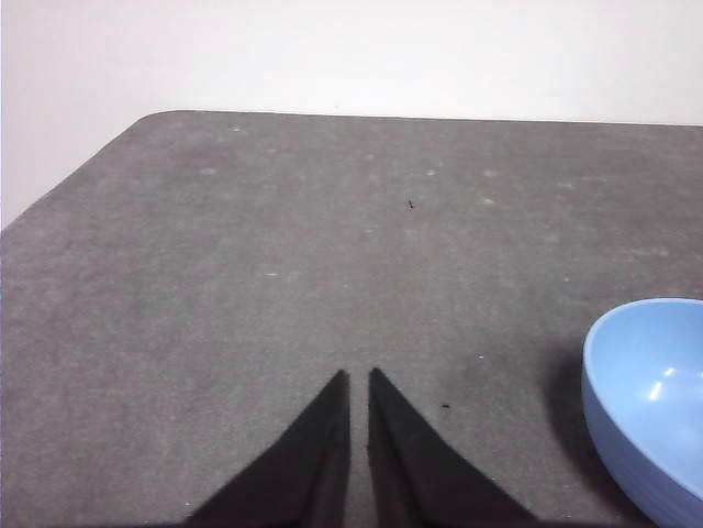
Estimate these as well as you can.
[request] does the blue bowl at (649, 400) exceed 20 centimetres in distance from the camera
[reply] yep
[request] Find the depth of pixel (560, 318). I need it in centimetres.
[reply] 33.5
[request] Need depth of pixel (32, 157) from the camera. I need it in centimetres.
[reply] 72.4
[request] Depth to pixel (294, 465), please. I need it in centimetres.
[reply] 8.0
[request] Need the camera-distance difference: pixel (575, 91) minus pixel (20, 369). I need it in centimetres.
[reply] 40.3
